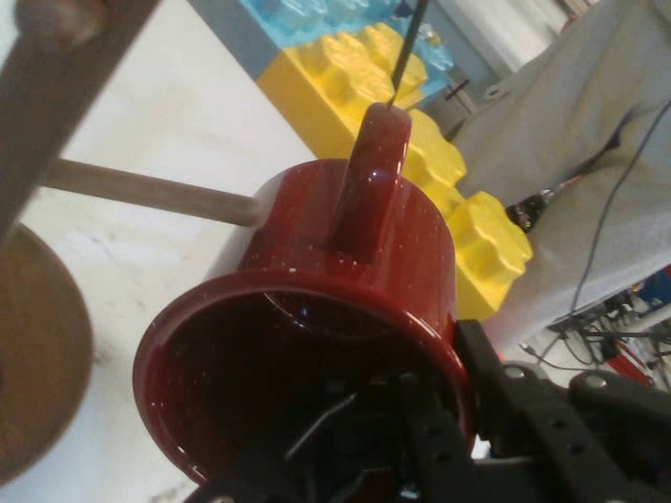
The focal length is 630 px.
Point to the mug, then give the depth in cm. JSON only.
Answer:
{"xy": [316, 313], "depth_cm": 22.6}

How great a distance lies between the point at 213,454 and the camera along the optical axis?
7.20 inches

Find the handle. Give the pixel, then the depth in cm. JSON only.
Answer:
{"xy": [372, 173], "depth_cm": 14.6}

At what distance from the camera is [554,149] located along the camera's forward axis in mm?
892

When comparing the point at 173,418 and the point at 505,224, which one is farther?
the point at 505,224

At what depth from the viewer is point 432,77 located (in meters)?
1.076

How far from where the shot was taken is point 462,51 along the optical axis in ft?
3.962

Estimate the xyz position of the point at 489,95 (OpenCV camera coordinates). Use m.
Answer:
(0.241, -0.245, 1.005)

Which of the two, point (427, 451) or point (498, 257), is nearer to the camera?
point (427, 451)

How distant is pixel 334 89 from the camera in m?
0.823

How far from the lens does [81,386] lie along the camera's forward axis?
298 millimetres

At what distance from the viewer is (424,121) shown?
87.9 cm

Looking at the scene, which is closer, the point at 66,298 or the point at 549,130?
the point at 66,298

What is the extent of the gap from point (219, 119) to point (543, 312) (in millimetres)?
614

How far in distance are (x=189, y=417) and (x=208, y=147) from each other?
0.321 metres

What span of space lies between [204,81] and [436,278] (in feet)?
1.306

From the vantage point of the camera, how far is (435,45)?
112.4 centimetres

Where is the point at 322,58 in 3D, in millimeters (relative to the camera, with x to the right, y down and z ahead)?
(-18, -247, 813)

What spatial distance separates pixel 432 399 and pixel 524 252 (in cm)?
78.8
